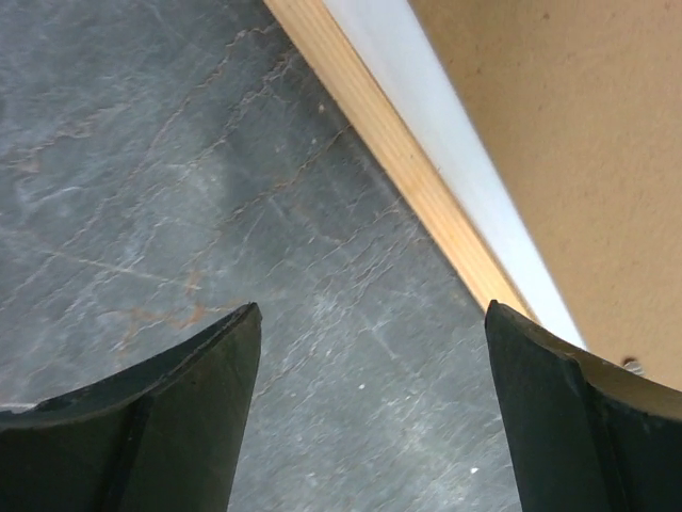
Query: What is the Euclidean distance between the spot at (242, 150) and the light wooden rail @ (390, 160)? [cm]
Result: 5.7 cm
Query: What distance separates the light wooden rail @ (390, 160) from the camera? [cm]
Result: 17.4 cm
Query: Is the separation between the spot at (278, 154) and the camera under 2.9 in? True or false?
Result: false
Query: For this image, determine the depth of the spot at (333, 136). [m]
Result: 0.181 m
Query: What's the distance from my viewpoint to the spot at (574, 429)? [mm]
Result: 81 mm
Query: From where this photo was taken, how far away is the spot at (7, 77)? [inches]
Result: 6.5 in
